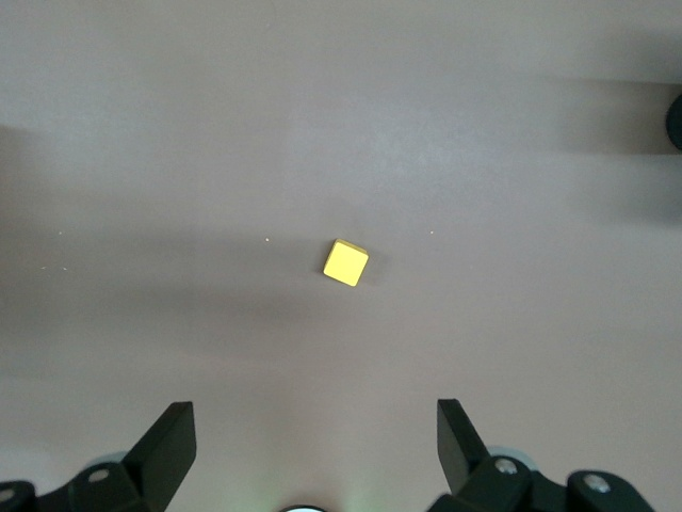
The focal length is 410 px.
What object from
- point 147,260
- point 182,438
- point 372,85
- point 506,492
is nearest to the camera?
point 506,492

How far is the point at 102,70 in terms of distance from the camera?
0.576 m

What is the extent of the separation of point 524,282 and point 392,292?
0.662 feet

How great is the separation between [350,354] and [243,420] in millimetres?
209

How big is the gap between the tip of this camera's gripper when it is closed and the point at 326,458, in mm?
587

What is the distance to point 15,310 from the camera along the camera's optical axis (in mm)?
641

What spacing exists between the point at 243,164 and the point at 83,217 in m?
0.256

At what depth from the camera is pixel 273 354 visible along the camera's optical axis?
0.651 metres

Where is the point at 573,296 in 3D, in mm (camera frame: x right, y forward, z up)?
(353, 629, -59)

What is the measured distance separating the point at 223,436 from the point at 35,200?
0.467 metres

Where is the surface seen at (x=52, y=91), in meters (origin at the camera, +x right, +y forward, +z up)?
(-0.414, 0.581, 0.237)

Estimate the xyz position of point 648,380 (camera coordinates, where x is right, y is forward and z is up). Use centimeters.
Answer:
(48.7, 65.3, -19.6)

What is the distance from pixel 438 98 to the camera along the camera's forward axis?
57.9 cm

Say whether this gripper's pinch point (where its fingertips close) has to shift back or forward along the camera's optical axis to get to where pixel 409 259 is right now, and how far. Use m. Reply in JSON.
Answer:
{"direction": "forward", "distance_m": 0.457}

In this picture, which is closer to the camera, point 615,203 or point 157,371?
point 615,203

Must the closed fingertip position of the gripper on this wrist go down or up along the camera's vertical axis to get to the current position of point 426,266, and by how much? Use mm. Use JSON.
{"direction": "up", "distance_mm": 47}

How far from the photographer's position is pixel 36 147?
59.5 centimetres

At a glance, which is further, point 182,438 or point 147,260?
point 147,260

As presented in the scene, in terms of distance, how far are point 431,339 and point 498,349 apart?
10.7 cm

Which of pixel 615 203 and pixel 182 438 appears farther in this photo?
pixel 615 203

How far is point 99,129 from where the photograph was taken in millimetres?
590

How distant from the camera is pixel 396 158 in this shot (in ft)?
1.950

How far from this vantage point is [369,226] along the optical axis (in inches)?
24.14

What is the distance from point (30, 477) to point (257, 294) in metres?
0.511

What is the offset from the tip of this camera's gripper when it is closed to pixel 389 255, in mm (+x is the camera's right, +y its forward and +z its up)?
(79, 457, 63)

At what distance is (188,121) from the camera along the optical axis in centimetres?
58.7

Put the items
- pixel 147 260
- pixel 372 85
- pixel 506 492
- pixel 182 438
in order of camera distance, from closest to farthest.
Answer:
1. pixel 506 492
2. pixel 182 438
3. pixel 372 85
4. pixel 147 260
